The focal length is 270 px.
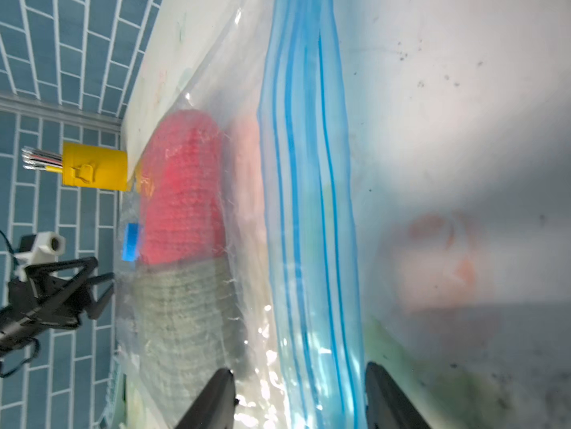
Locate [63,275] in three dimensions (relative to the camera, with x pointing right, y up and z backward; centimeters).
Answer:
(-33.8, -8.7, -41.4)

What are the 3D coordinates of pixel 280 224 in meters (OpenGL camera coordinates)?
(-0.002, -0.005, -0.144)

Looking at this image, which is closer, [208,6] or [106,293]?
[208,6]

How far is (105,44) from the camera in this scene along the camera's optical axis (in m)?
0.541

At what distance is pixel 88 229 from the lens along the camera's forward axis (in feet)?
2.397

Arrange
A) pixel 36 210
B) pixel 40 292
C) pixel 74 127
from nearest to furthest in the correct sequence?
1. pixel 40 292
2. pixel 36 210
3. pixel 74 127

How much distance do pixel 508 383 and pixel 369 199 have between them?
6.9 centimetres

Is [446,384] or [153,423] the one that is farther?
[153,423]

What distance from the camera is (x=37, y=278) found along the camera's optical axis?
0.361 metres

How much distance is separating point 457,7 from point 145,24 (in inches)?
22.77

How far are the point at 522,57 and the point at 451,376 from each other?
0.302ft

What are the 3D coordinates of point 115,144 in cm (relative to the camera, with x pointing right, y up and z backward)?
(-49.7, 19.0, -79.9)

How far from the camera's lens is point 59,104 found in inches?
28.12

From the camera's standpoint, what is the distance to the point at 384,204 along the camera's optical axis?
10.8cm

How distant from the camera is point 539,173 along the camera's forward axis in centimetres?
7.3

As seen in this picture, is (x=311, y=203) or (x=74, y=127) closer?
(x=311, y=203)

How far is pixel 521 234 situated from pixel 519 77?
0.042 metres

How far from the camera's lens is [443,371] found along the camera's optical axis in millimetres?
89

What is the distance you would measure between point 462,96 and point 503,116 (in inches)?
0.54

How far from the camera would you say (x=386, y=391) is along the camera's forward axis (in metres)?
0.071

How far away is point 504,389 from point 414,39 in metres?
0.111

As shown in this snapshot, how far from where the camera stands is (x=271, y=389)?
0.499ft

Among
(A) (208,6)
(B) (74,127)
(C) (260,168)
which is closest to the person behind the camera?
(C) (260,168)
